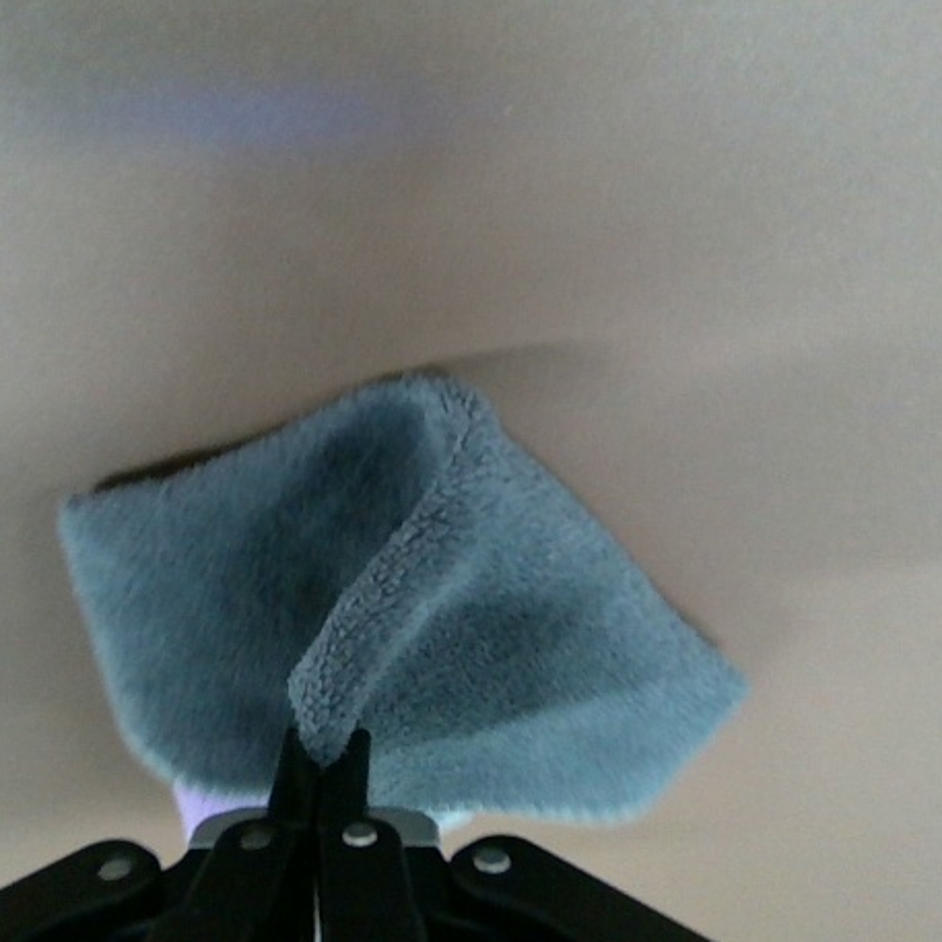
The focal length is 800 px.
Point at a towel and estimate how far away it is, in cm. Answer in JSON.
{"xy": [374, 567], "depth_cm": 15.3}
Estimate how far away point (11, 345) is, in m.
0.156
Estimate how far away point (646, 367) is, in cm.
15.3
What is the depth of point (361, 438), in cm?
16.0
